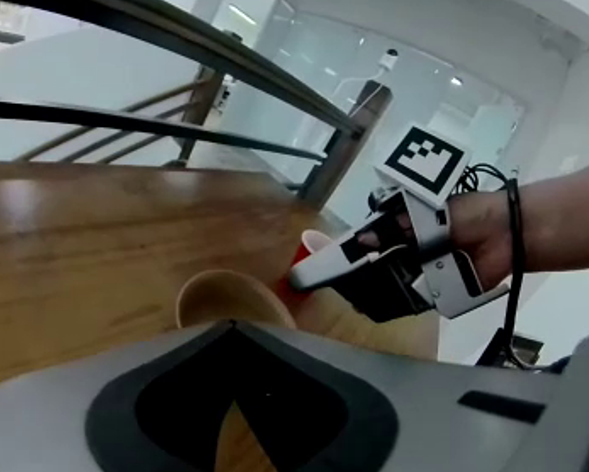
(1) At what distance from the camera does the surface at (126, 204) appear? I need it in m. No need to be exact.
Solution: 0.31 m
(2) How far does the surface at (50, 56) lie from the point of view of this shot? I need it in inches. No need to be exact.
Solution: 34 in
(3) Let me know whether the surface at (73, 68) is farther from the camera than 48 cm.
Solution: Yep
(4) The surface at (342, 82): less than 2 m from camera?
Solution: Nope
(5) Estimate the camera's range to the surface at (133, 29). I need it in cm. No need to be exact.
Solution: 28 cm
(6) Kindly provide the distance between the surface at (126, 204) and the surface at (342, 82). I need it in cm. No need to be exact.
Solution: 351 cm
